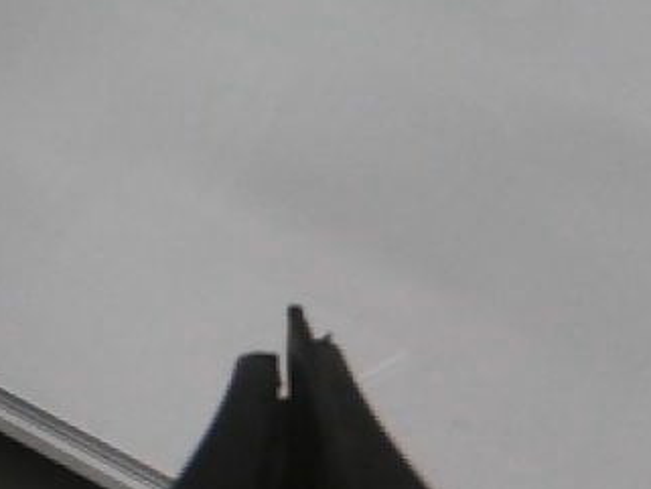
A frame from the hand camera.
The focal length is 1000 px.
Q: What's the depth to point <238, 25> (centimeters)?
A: 33.9
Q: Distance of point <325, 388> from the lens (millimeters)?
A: 102
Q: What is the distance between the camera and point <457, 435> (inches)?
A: 14.2
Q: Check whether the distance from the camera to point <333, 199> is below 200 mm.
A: no
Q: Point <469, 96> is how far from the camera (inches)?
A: 12.7
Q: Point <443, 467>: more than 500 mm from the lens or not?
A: no
